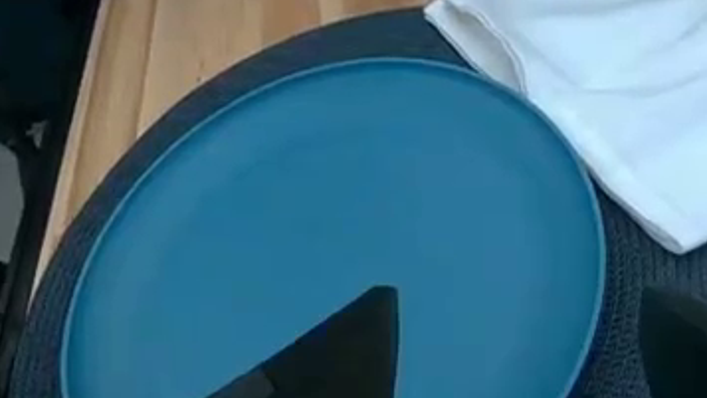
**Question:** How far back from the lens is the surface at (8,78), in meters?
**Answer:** 1.693 meters.

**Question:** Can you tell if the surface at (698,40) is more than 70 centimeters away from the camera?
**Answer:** Nope.

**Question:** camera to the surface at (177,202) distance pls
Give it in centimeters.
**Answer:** 38.9 centimeters.

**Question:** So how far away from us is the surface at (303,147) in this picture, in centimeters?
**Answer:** 38.5 centimeters.

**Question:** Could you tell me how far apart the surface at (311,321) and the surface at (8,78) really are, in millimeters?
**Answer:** 1630 millimeters.

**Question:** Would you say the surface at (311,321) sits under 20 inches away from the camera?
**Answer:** Yep.

